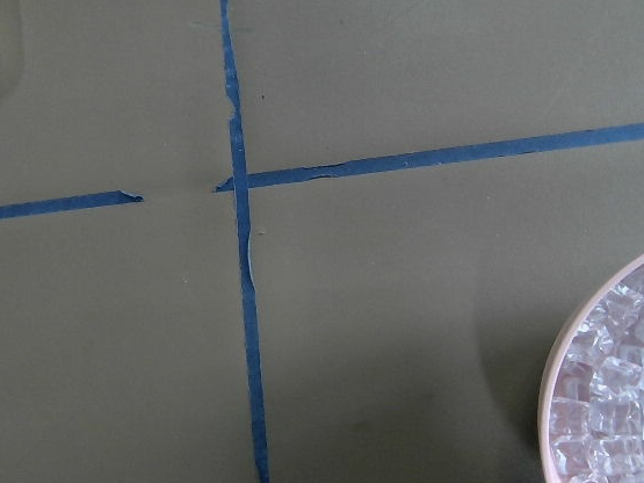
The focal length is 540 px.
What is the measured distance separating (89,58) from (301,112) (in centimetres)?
16.7

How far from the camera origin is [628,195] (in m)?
0.336

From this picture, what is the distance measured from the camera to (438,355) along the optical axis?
34.8cm

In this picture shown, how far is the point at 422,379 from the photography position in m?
0.349

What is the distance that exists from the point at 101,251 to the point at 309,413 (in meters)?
0.189

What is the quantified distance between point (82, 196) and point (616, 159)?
1.195ft

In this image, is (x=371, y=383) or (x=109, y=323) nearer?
(x=371, y=383)

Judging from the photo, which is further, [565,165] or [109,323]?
[109,323]

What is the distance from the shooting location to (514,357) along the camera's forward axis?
340 mm

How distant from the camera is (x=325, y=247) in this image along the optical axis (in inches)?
14.31

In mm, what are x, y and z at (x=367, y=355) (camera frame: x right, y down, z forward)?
(30, 76, 355)

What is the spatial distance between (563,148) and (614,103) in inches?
1.60

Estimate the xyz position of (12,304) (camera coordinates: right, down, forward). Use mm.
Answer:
(-232, 47, 397)

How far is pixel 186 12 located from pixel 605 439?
1.253 feet

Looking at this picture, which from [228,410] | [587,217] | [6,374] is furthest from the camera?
[6,374]

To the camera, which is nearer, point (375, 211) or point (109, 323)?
point (375, 211)

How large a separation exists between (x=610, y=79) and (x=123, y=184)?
334 millimetres

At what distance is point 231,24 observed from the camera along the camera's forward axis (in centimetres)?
38.3

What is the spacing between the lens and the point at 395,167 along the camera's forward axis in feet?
1.179

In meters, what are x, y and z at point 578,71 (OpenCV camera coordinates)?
(0.163, -0.108, 0.345)

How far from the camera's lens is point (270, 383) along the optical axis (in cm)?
36.4

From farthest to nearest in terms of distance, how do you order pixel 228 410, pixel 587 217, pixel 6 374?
1. pixel 6 374
2. pixel 228 410
3. pixel 587 217

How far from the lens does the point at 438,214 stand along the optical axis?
1.159 ft
